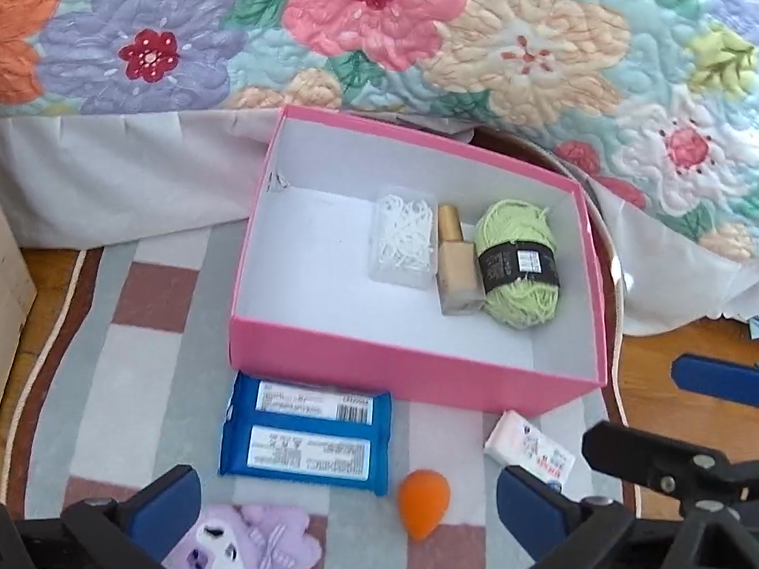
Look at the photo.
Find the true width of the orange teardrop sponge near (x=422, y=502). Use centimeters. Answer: That'd be about 3.9 cm.
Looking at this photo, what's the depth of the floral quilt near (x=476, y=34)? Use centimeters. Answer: Somewhere near 32.1 cm.
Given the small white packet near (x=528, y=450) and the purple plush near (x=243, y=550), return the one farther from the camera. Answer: The small white packet lies farther out.
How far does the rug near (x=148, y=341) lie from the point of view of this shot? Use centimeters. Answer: Roughly 40.5 cm from the viewpoint.
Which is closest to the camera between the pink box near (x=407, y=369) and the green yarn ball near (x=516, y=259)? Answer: The pink box.
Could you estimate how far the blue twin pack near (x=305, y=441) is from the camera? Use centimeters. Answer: It's roughly 37.5 cm from the lens.
